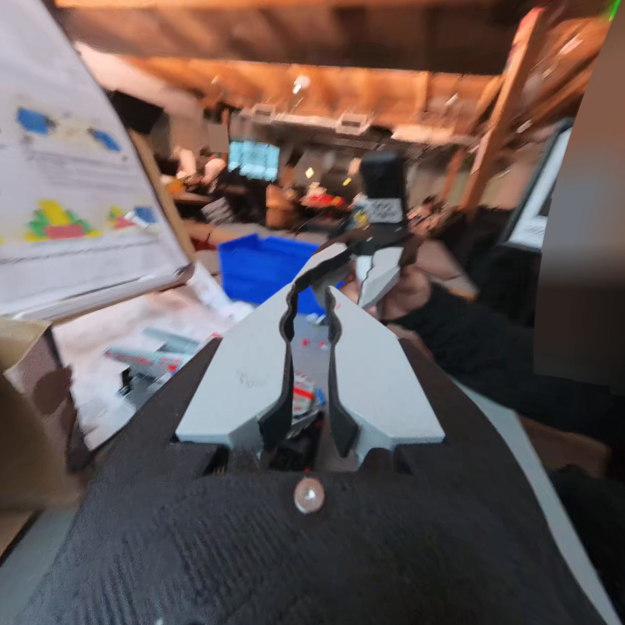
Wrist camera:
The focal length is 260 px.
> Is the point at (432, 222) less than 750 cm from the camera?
Yes.
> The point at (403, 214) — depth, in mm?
Looking through the camera, the point at (403, 214) is about 296 mm away.
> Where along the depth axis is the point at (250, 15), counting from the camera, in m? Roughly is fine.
The point at (250, 15) appears at a camera distance of 3.52 m.
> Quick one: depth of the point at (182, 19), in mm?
The point at (182, 19) appears at a camera distance of 3831 mm.
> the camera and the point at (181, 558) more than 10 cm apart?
No.
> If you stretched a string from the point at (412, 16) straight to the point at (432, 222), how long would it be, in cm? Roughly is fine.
In the real scene, the point at (412, 16) and the point at (432, 222) are separated by 236 cm, point to point.
